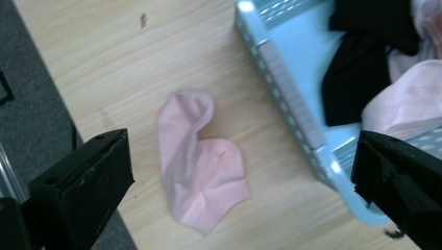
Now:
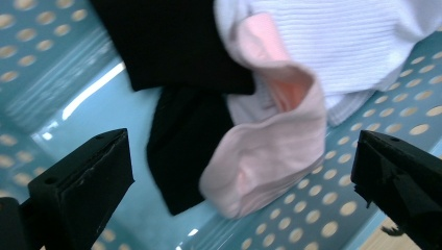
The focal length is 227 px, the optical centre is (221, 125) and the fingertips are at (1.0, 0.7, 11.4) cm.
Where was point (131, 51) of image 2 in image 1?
out of view
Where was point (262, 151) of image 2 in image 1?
[423, 92]
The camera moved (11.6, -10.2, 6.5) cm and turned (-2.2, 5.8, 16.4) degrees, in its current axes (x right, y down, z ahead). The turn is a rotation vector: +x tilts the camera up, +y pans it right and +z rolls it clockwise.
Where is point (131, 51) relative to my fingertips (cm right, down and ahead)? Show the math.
Match in image 1: out of view, so can't triangulate
Estimated depth ≈ 14.8 cm
Right of the camera = (x − centre x) × depth ÷ focal length = (131 − 221) × 14.8 ÷ 227 = -5.9 cm
Down from the camera = (y − centre y) × depth ÷ focal length = (51 − 125) × 14.8 ÷ 227 = -4.8 cm
From the fingertips = (right, down, depth) − fingertips = (-5.9, -4.8, 14.8) − (1.0, 0.7, 11.4) = (-6.9, -5.5, 3.4) cm
Between the fingers? no
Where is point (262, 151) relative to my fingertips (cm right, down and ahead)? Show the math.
Match in image 1: (423, 92)
Lens distortion: small
With the camera's turn undone = (423, 92) rotated by (2.2, -5.8, -16.4) degrees = (370, 37)
Parallax in y = 37 − 151 = -114 px
Pixels from centre = 37 − 125 = -88 px
Depth = (focal length × move down − pixels from centre × move ahead) ÷ parallax = (227 × (-10.2) − (-88) × 6.5) ÷ (-114) = (-2315.4 − (-572)) ÷ (-114) = -1743.4 ÷ (-114) = 15.3 cm
Right of the camera = (x − centre x) × depth ÷ focal length = (262 − 221) × 15.3 ÷ 227 = 2.8 cm
Down from the camera = (y − centre y) × depth ÷ focal length = (151 − 125) × 15.3 ÷ 227 = 1.8 cm
From the fingertips = (right, down, depth) − fingertips = (2.8, 1.8, 15.3) − (1.0, 0.7, 11.4) = (1.8, 1.1, 3.9) cm
Between the fingers? no
